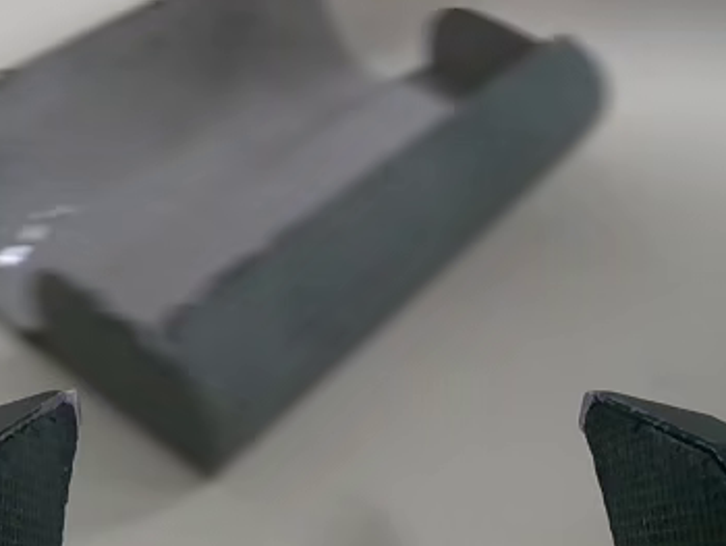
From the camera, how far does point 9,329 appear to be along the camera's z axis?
186 mm

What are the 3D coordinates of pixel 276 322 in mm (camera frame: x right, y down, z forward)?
(-17, 10, 162)

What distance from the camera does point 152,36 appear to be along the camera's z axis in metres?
0.24

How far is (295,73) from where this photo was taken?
270mm

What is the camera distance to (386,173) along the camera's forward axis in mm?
179

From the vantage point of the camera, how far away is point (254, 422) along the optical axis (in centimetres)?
16.2

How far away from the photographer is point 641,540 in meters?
0.09

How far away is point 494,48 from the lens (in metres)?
0.24

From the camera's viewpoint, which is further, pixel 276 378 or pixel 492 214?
pixel 492 214

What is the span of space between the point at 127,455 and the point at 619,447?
0.326 ft

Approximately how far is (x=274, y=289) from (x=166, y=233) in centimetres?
6.6

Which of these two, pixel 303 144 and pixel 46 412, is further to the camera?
pixel 303 144

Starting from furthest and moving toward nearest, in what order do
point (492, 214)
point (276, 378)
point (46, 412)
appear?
point (492, 214) → point (276, 378) → point (46, 412)

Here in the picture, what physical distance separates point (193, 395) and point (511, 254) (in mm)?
95

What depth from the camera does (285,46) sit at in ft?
0.87

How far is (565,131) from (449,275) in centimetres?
5.4

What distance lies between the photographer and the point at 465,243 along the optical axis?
0.21m

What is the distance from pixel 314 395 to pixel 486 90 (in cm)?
8.3

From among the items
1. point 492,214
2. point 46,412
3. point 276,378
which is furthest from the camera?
point 492,214

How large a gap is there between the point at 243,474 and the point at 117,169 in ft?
0.37

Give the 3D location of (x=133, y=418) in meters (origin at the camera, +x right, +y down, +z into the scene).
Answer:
(-0.048, 0.030, 0.166)

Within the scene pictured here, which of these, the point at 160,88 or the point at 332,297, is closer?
the point at 332,297

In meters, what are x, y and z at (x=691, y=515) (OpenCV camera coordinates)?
(0.031, 0.023, 0.081)
